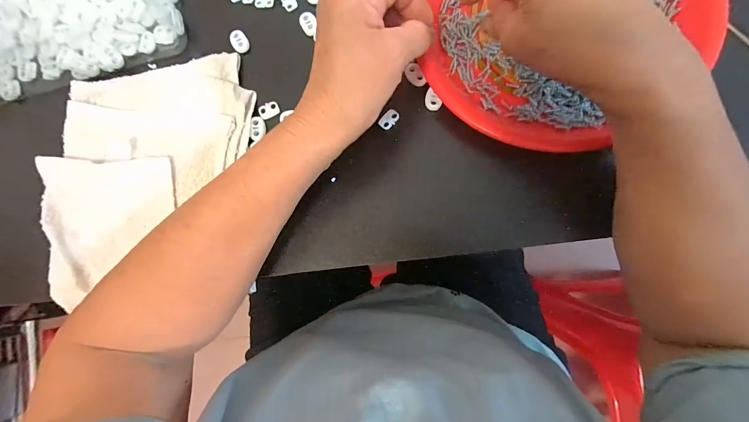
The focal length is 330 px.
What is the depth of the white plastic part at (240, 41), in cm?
31.5
